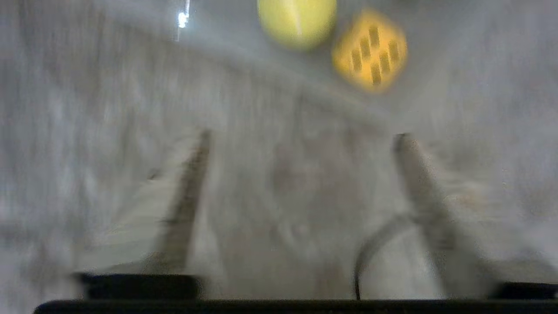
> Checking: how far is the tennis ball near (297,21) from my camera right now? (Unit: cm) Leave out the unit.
23.2
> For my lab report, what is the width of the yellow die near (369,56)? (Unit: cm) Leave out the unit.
6.2
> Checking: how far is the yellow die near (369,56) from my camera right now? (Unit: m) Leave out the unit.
0.247
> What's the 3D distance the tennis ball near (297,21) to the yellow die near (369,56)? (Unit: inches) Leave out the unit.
2.7
